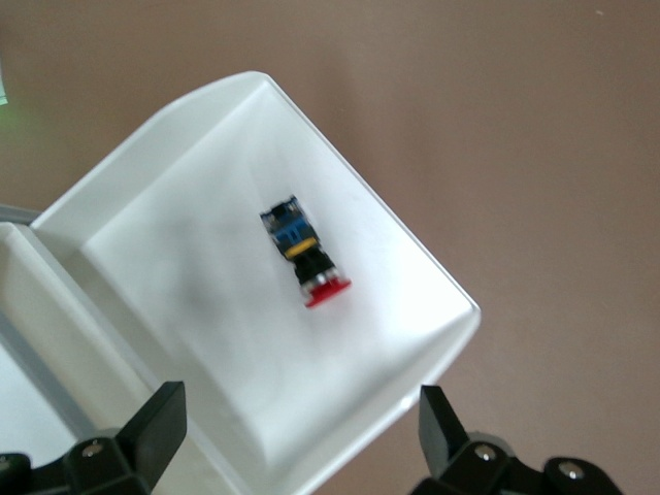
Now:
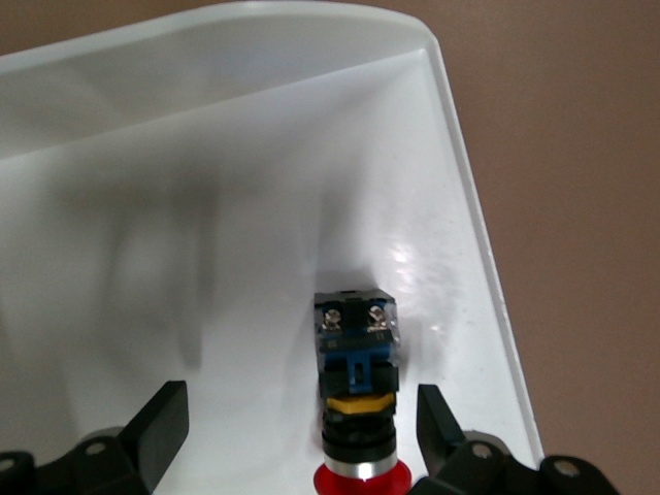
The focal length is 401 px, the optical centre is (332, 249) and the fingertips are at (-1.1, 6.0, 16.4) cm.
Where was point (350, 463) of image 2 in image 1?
[312, 278]
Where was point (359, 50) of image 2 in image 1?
[233, 98]
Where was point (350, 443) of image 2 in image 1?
[307, 270]
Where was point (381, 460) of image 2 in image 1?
[325, 270]
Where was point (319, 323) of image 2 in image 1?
[267, 226]
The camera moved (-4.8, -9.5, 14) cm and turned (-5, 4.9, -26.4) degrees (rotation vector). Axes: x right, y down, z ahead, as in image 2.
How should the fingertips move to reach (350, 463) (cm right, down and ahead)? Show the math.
Same point in image 1: (312, 278)
Lens distortion: small
Without the rotation = (312, 278) rotated by (5, -4.9, 26.4) degrees = (276, 224)
Shift in y = 224 - 463 = -239 px
Pixels from centre = 224 - 249 = -25 px
Depth = (focal length * move down - pixels from centre * move ahead) / shift = (401 * (-9.5) - (-25) * 14) / (-239) = (-3809.5 - (-350)) / (-239) = -3459.5 / (-239) = 14.5 cm
Right of the camera = (x - centre x) * depth / focal length = (350 - 332) * 14.5 / 401 = 0.7 cm
Down from the camera = (y - centre y) * depth / focal length = (463 - 249) * 14.5 / 401 = 7.7 cm
Offset = (right, down, depth) - fingertips = (0.7, 7.7, 14.5) - (-1.1, 6.0, 16.4) = (1.8, 1.7, -1.9) cm
Between the fingers? maybe
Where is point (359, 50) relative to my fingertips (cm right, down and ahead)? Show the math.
Same point in image 1: (233, 98)
Lens distortion: small
Without the rotation = (233, 98) rotated by (5, -4.9, 26.4) degrees = (283, 16)
Shift in x = 283 - 359 = -76 px
Pixels from centre = 283 - 332 = -49 px
Depth = (focal length * move right - pixels from centre * move ahead) / shift = (401 * (-4.8) - (-49) * 14) / (-76) = (-1924.8 - (-686)) / (-76) = -1238.8 / (-76) = 16.3 cm
Right of the camera = (x - centre x) * depth / focal length = (359 - 332) * 16.3 / 401 = 1.1 cm
Down from the camera = (y - centre y) * depth / focal length = (50 - 249) * 16.3 / 401 = -8.1 cm
Offset = (right, down, depth) - fingertips = (1.1, -8.1, 16.3) - (-1.1, 6.0, 16.4) = (2.2, -14.1, -0.1) cm
Between the fingers? no
